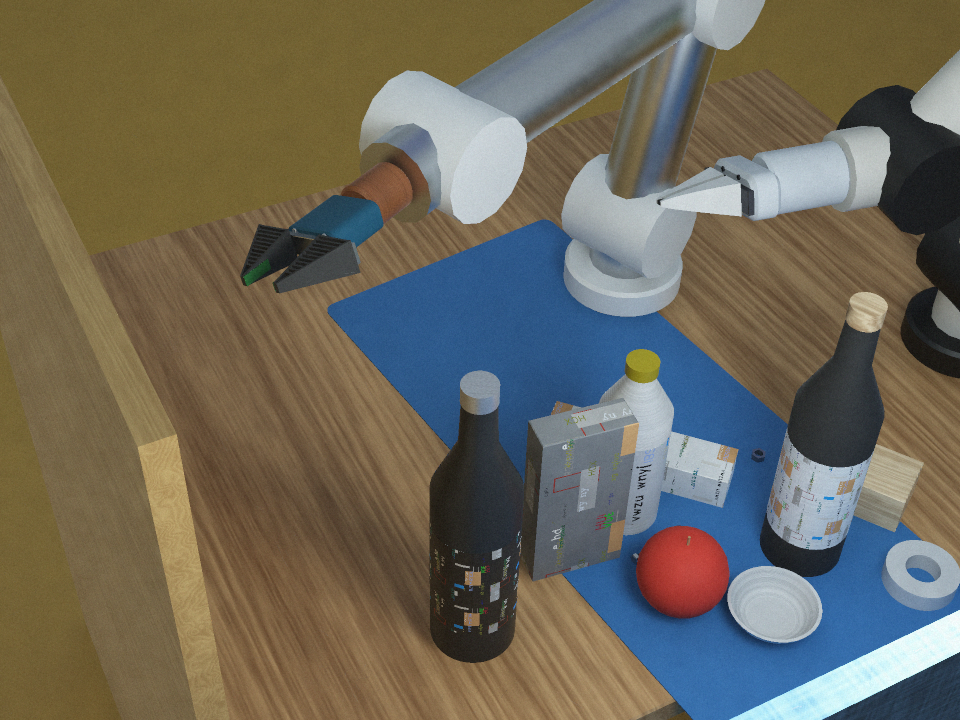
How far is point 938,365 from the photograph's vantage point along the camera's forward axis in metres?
1.47

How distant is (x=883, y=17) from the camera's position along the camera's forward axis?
11.118ft

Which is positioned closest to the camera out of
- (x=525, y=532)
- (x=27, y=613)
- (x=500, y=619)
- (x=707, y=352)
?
(x=500, y=619)

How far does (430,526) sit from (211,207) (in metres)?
1.77

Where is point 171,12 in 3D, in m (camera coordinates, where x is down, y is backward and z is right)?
(-0.848, -3.328, -0.753)

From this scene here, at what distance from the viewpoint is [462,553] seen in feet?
3.58

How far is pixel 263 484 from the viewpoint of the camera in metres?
1.34

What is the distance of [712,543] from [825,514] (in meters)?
0.10

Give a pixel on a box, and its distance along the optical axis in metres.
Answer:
(577, 487), 1.184 metres

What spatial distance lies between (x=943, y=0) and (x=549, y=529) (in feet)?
8.95

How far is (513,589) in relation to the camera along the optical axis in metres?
1.15

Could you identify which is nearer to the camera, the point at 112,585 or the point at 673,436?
the point at 112,585

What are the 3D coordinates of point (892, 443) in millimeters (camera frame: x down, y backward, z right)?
(86, -1397, 423)

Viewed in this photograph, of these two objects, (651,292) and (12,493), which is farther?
(12,493)

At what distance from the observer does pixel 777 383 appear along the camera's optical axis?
1.46m

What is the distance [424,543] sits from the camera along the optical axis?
1.29m

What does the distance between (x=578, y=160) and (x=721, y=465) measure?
57.7 cm

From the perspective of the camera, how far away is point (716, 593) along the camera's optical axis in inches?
46.85
